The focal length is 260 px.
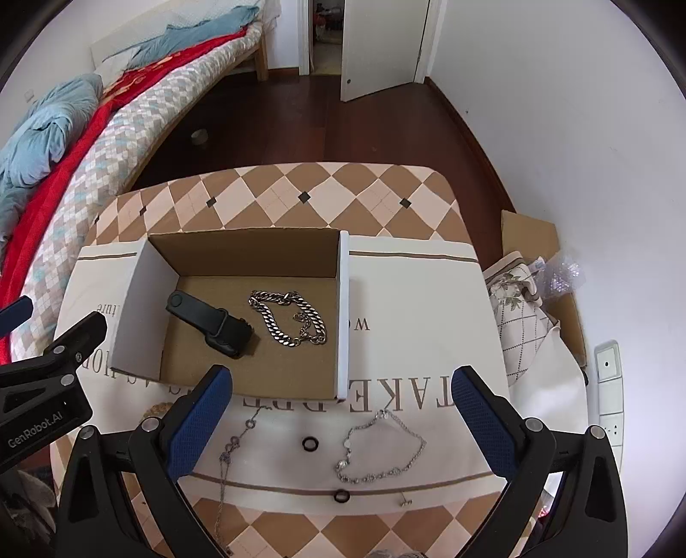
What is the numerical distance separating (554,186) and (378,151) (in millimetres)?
739

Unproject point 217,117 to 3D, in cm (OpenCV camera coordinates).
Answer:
(-73.0, -102.2, 118.0)

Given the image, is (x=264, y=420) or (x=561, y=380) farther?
(x=561, y=380)

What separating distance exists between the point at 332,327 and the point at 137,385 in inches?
8.35

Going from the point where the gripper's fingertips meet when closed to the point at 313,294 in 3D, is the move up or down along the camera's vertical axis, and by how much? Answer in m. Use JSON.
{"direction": "up", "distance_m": 0.034}

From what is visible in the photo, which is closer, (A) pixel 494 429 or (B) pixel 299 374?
(A) pixel 494 429

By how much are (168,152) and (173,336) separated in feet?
4.487

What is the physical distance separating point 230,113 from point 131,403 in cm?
160.6

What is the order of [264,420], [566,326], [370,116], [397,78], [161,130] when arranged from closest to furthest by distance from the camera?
[264,420], [161,130], [566,326], [370,116], [397,78]

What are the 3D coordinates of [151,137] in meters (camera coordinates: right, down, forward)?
(-0.482, -0.390, 0.454)

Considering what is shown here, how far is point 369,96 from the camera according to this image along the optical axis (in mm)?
1309

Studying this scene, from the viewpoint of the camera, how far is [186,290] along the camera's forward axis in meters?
0.240

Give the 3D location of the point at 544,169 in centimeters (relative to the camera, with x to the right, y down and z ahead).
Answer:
(68.9, -41.4, 62.8)

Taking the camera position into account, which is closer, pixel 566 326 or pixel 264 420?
pixel 264 420

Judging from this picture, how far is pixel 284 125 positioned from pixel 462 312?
1290mm

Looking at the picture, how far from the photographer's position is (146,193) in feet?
0.997

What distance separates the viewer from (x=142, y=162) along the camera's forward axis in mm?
453

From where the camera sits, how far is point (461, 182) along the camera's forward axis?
0.995 metres

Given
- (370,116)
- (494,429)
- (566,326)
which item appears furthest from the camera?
(370,116)

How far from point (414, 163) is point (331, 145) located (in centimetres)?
37.2

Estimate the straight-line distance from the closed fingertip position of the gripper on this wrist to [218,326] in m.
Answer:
0.109

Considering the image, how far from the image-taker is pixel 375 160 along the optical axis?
101.0cm

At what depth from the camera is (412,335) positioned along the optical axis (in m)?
0.234

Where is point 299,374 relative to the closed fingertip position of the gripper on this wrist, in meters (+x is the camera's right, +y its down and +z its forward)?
(-0.037, 0.033, 0.085)

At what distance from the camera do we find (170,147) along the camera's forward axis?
1062 mm

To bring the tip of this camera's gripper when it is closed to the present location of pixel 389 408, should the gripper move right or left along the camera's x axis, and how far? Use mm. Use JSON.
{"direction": "right", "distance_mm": 40}

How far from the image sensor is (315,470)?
0.595 feet
